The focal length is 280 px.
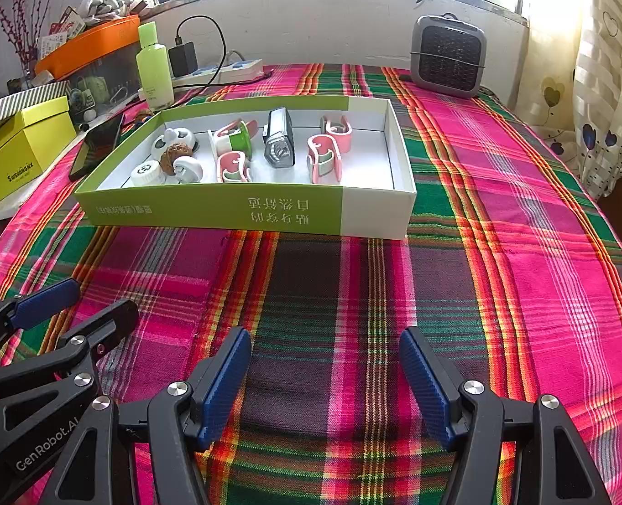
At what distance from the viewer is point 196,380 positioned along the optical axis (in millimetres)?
77

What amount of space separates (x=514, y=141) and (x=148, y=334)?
403 millimetres

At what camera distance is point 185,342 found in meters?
0.12

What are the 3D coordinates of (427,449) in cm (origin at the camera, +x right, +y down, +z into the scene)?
(4.7, 8.0, 8.6)

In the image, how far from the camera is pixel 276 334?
12.5cm

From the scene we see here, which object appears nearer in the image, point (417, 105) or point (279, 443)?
point (279, 443)

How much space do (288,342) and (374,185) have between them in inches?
4.86

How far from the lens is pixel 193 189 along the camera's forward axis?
14.5 centimetres

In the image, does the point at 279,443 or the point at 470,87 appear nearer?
the point at 279,443

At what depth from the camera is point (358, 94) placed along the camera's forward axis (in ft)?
1.08

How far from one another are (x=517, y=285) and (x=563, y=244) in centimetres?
7.9

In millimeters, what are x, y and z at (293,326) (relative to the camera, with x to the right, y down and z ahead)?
(-8, 34, 128)

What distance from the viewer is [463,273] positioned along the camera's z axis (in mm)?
142

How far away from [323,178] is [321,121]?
79mm

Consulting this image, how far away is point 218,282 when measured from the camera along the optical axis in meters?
0.15

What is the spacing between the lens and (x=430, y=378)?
0.08 m

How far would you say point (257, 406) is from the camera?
10.3cm

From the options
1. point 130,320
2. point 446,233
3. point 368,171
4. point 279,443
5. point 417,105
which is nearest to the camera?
point 279,443

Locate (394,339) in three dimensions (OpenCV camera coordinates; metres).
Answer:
(0.038, 0.040, 0.120)

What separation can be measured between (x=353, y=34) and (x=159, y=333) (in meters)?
0.66

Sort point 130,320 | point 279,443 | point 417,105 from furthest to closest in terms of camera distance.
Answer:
point 417,105 > point 130,320 > point 279,443

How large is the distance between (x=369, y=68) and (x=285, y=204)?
0.46 meters

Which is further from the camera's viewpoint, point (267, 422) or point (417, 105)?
point (417, 105)
